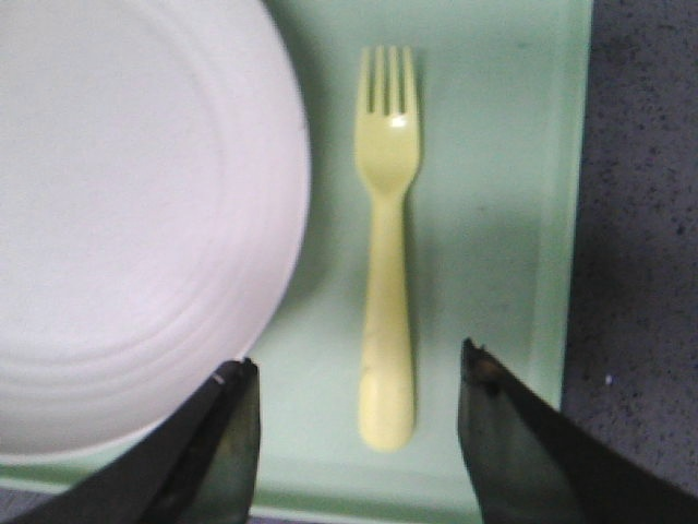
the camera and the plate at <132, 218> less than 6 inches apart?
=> nope
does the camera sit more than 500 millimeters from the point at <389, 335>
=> nope
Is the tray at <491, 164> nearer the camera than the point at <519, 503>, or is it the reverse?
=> the point at <519, 503>
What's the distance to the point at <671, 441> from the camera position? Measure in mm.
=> 214 millimeters
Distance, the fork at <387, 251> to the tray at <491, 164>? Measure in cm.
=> 5.3 centimeters
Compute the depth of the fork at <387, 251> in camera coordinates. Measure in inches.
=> 8.2 inches
